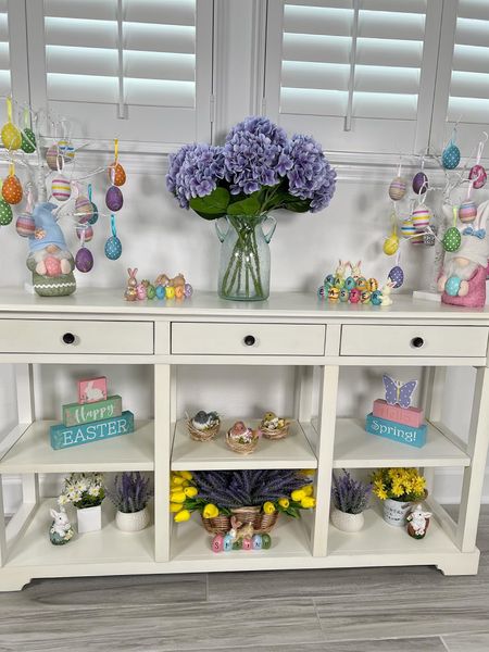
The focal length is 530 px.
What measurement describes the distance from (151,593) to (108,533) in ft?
0.86

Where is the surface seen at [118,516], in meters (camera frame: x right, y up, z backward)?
(-0.42, -0.64, -1.77)

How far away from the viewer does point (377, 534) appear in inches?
71.5

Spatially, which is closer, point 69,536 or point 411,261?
point 69,536

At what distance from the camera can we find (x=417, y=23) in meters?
1.83

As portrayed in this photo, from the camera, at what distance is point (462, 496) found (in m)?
1.77

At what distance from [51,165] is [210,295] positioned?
0.65 meters

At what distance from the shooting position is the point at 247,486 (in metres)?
1.73

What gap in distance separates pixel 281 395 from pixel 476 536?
0.86 meters

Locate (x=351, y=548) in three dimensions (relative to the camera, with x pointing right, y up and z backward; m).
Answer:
(0.35, -0.73, -1.73)

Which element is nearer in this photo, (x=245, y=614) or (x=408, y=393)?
(x=245, y=614)

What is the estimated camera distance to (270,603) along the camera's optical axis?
1.58 metres

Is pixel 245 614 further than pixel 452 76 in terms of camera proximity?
No

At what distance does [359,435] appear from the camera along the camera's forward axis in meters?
1.86

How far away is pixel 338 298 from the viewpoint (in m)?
1.73

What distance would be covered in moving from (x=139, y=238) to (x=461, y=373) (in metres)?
1.35

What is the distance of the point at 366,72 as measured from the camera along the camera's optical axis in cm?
185

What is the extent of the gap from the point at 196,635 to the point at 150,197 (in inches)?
54.1

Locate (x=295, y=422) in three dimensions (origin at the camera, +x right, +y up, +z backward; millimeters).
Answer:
(188, -357, -1970)

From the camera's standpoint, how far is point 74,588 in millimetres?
1630

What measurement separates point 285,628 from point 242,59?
1788mm
